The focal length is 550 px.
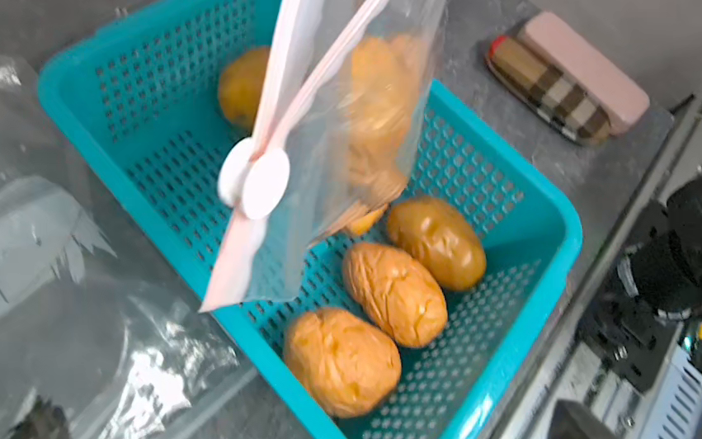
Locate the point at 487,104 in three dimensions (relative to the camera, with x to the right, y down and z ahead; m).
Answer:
(0.154, -0.127, 0.634)

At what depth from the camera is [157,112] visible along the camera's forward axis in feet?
1.547

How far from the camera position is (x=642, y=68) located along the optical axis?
774mm

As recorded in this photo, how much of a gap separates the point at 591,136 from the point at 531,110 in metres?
0.069

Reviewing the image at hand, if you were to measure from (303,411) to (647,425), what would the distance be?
33.7cm

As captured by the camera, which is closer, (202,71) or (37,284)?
(37,284)

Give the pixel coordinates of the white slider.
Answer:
[253, 182]

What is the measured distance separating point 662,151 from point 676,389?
27.2cm

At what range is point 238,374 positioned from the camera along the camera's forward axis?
42.1cm

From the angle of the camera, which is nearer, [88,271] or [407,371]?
[88,271]

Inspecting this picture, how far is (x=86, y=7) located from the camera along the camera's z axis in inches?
20.34

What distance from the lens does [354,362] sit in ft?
1.308

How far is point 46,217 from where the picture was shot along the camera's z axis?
15.53 inches

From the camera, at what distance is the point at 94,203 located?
416mm

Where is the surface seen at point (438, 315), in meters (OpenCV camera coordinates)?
(0.063, 0.063, 0.432)

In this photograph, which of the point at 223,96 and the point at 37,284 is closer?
the point at 37,284

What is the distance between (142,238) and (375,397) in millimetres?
207

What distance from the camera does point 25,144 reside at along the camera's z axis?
0.405 meters
